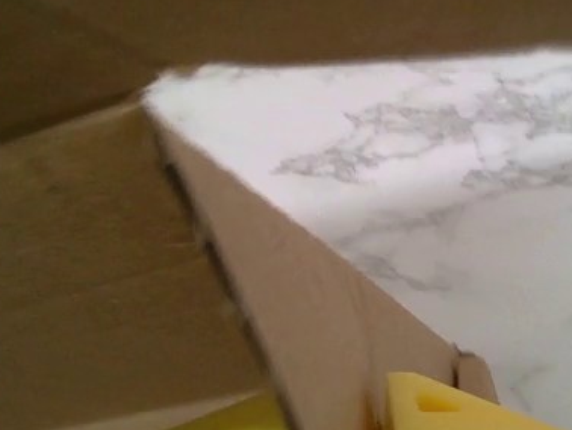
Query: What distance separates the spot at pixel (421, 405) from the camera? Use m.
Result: It's about 0.079 m away.
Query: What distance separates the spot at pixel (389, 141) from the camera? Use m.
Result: It's about 0.323 m away.
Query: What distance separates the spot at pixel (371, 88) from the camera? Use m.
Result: It's about 0.365 m away.
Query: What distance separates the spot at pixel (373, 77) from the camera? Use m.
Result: It's about 0.373 m away.
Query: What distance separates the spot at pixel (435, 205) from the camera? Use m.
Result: It's about 0.278 m away.
